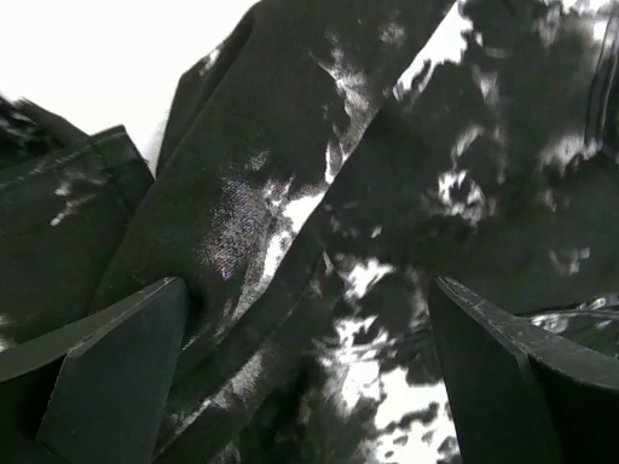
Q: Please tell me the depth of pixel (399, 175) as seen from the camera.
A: Approx. 25 cm.
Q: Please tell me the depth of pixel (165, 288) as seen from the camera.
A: Approx. 13 cm.
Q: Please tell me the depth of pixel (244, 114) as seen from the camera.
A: Approx. 17 cm.
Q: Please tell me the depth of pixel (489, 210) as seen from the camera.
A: Approx. 26 cm.
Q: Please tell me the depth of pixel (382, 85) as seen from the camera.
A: Approx. 19 cm.
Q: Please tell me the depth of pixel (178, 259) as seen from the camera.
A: Approx. 15 cm.
